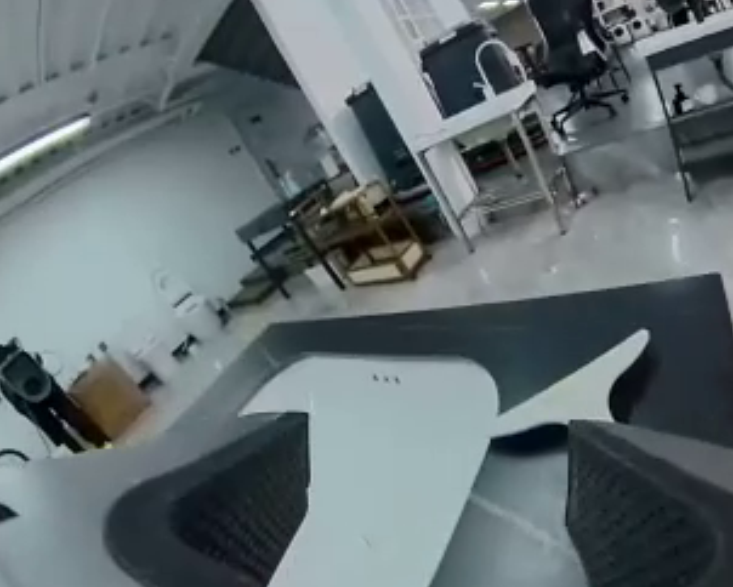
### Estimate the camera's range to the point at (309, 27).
Estimated at 2674 millimeters.

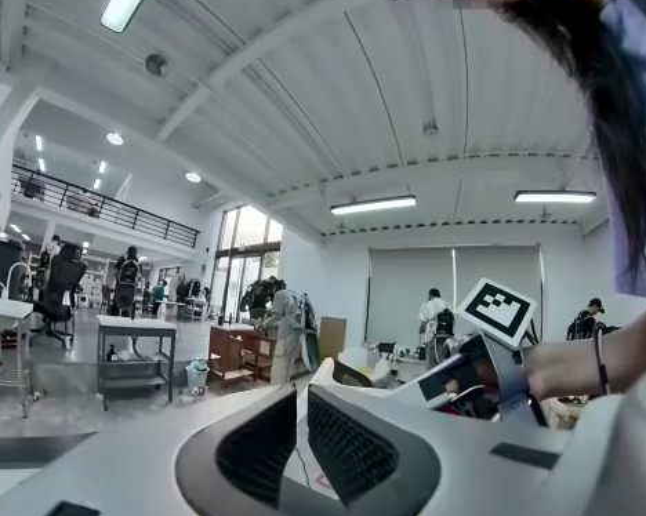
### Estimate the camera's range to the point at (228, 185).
Estimated at 2611 millimeters.

